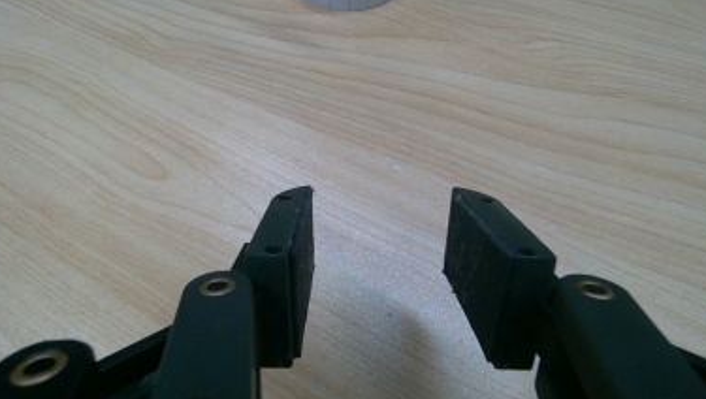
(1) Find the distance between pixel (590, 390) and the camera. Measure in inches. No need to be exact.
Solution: 2 inches.
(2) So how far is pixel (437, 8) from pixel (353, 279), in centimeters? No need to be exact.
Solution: 16 centimeters.
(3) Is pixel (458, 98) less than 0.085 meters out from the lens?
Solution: Nope.
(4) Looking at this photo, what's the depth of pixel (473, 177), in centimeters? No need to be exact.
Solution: 15 centimeters.
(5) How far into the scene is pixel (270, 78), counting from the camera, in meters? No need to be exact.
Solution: 0.18 meters.
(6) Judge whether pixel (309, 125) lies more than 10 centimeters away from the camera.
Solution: Yep.
